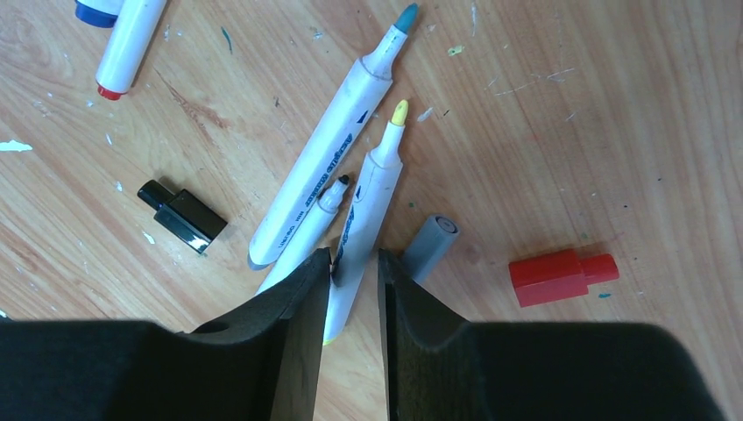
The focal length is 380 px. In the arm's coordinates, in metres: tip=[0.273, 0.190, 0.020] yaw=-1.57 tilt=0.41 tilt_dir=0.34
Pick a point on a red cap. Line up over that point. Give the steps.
Red cap: at (556, 274)
Where the gripper would land: (352, 257)
Gap right in the picture ≈ 0.074 m
Gap up in the picture ≈ 0.005 m (as if seen from straight overhead; perspective puts the point's pixel below the landing spot)
Picture right, in the arm's axes = (cos(yaw), sin(yaw)) = (cos(-1.57), sin(-1.57)) = (0.001, -1.000)
Picture up, in the arm's axes = (-sin(yaw), cos(yaw)) = (1.000, 0.001)
Move = gap right × picture right + gap up × picture up = 0.074 × (0.001, -1.000) + 0.005 × (1.000, 0.001) = (0.005, -0.074) m
Target = tip + move = (0.273, 0.190) + (0.005, -0.074) = (0.278, 0.116) m
Length of the move = √(0.005² + (-0.074)²) = 0.074 m
Already lined up (within 0.02 m)? 0.074 ≥ 0.02, so no
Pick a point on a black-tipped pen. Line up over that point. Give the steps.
Black-tipped pen: at (320, 211)
Where the gripper would land: (352, 257)
Gap right in the picture ≈ -0.011 m
Gap up in the picture ≈ 0.021 m
Picture right, in the arm's axes = (cos(yaw), sin(yaw)) = (cos(-1.57), sin(-1.57)) = (0.001, -1.000)
Picture up, in the arm's axes = (-sin(yaw), cos(yaw)) = (1.000, 0.001)
Move = gap right × picture right + gap up × picture up = -0.011 × (0.001, -1.000) + 0.021 × (1.000, 0.001) = (0.021, 0.011) m
Target = tip + move = (0.273, 0.190) + (0.021, 0.011) = (0.294, 0.201) m
Length of the move = √(0.021² + 0.011²) = 0.024 m
Already lined up (within 0.02 m)? 0.024 ≥ 0.02, so no
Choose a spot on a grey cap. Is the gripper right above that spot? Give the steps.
Grey cap: at (429, 248)
Where the gripper would land: (352, 257)
Gap right in the picture ≈ 0.030 m
Gap up in the picture ≈ 0.011 m
Picture right, in the arm's axes = (cos(yaw), sin(yaw)) = (cos(-1.57), sin(-1.57)) = (0.001, -1.000)
Picture up, in the arm's axes = (-sin(yaw), cos(yaw)) = (1.000, 0.001)
Move = gap right × picture right + gap up × picture up = 0.030 × (0.001, -1.000) + 0.011 × (1.000, 0.001) = (0.011, -0.030) m
Target = tip + move = (0.273, 0.190) + (0.011, -0.030) = (0.284, 0.160) m
Length of the move = √(0.011² + (-0.030)²) = 0.032 m
Lined up (within 0.02 m)? 0.032 ≥ 0.02, so no
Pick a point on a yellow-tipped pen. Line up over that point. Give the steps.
Yellow-tipped pen: at (371, 188)
Where the gripper would land: (352, 257)
Gap right in the picture ≈ 0.009 m
Gap up in the picture ≈ 0.033 m
Picture right, in the arm's axes = (cos(yaw), sin(yaw)) = (cos(-1.57), sin(-1.57)) = (0.001, -1.000)
Picture up, in the arm's axes = (-sin(yaw), cos(yaw)) = (1.000, 0.001)
Move = gap right × picture right + gap up × picture up = 0.009 × (0.001, -1.000) + 0.033 × (1.000, 0.001) = (0.033, -0.009) m
Target = tip + move = (0.273, 0.190) + (0.033, -0.009) = (0.306, 0.181) m
Length of the move = √(0.033² + (-0.009)²) = 0.034 m
Already lined up (within 0.02 m)? 0.034 ≥ 0.02, so no
